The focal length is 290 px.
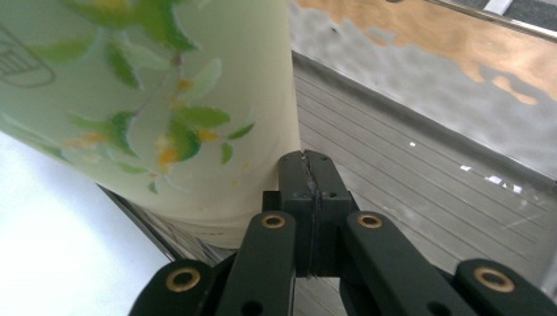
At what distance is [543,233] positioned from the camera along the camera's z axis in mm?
147

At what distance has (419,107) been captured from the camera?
18.3 cm

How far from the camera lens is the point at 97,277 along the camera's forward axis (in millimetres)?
166

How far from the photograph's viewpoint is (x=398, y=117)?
187 millimetres

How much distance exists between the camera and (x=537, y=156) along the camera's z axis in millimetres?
153

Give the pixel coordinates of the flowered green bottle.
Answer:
(145,99)

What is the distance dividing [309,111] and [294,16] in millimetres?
66

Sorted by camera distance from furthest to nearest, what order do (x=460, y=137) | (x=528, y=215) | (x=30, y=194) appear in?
1. (x=30, y=194)
2. (x=460, y=137)
3. (x=528, y=215)

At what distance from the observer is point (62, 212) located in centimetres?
18.8

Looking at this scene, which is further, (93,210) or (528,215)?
(93,210)

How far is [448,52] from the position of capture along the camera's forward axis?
0.14 metres

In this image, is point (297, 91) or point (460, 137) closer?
point (460, 137)

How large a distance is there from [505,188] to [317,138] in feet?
0.36

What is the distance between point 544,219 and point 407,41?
11.8 cm

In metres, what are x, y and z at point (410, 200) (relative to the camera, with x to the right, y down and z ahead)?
(0.076, 0.025, 0.163)

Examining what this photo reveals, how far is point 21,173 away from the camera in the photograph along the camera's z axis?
0.679 ft

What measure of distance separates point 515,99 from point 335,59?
107 millimetres

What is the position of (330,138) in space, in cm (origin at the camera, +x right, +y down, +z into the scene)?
(3.4, -1.2, 18.6)
